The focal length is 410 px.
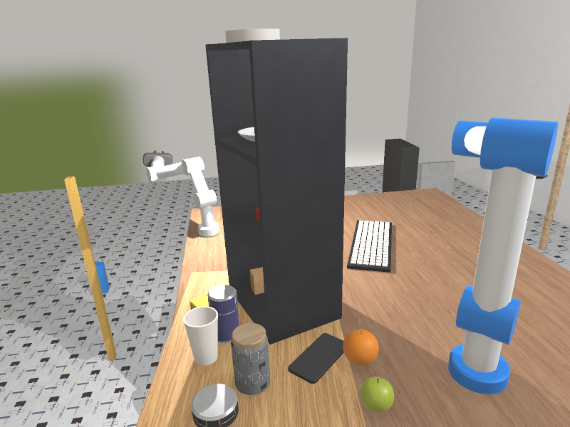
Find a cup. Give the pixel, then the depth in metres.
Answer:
(202, 334), 0.848 metres

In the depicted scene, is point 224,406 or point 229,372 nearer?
point 224,406

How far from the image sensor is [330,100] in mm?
811

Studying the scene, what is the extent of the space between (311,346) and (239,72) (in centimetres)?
65.7

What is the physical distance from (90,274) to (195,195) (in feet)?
3.068

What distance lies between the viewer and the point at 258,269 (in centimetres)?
113.0

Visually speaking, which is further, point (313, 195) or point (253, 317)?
point (253, 317)

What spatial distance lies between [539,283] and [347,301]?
54.7cm

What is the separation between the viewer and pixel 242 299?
43.18 inches

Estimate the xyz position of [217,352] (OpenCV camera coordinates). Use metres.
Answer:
(-0.150, 0.310, 0.911)

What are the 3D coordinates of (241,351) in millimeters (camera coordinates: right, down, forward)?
(-81, 259, 766)

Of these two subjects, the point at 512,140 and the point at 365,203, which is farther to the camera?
the point at 365,203

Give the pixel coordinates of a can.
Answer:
[225, 310]

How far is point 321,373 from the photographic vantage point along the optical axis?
0.845 metres

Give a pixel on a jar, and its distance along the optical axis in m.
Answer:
(250, 359), 0.767 m

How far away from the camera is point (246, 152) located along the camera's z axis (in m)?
0.845

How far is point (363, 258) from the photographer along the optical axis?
128.4 centimetres

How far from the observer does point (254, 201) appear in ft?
3.594

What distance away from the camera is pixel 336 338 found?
3.098 feet

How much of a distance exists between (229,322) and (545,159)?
691mm
